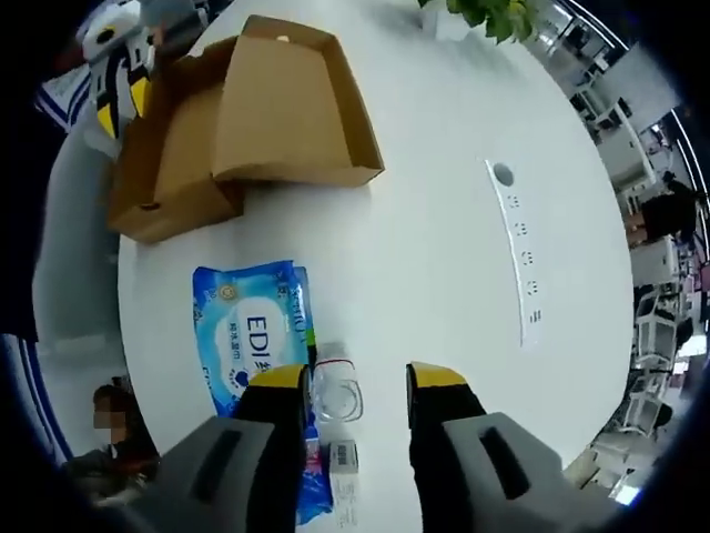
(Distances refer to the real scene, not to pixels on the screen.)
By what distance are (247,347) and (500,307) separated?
0.957 ft

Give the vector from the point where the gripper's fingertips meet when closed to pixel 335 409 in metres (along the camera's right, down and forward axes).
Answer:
(-0.023, 0.027, -0.015)

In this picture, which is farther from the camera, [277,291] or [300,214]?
[300,214]

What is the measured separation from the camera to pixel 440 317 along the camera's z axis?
245 millimetres

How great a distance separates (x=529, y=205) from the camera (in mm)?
284

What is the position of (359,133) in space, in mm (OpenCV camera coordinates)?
(5, -146, 237)

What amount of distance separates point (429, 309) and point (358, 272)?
89mm

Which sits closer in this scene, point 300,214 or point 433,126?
point 300,214

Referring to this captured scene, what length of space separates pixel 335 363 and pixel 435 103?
0.38 meters

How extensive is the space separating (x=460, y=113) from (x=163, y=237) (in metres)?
0.47

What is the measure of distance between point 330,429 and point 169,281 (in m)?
0.26

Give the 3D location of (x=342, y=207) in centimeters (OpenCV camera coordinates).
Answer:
(-1.5, -6.2, 25.5)

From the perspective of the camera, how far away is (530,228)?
27.7cm

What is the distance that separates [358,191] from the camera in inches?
10.23

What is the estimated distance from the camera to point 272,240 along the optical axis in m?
0.24

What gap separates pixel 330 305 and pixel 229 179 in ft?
0.51

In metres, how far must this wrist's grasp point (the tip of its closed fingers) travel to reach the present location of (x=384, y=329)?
0.11

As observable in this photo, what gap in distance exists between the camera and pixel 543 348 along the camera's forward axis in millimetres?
250

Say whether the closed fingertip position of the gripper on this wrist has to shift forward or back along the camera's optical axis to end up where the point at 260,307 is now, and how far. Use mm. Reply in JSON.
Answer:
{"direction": "forward", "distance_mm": 67}

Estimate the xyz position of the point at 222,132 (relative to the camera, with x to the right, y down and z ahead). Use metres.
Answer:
(-0.122, -0.119, 0.164)

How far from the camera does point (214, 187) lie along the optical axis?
168 millimetres

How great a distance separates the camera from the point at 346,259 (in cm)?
24.6

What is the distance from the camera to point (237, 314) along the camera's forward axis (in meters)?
0.19

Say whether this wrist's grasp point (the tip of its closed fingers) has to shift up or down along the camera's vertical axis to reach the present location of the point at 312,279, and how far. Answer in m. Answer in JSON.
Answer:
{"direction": "up", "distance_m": 0.038}

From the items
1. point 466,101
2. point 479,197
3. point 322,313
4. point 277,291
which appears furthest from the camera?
point 466,101

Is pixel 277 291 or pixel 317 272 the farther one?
pixel 317 272

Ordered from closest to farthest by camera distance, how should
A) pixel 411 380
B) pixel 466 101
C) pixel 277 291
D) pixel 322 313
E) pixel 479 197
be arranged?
pixel 411 380 → pixel 277 291 → pixel 322 313 → pixel 479 197 → pixel 466 101
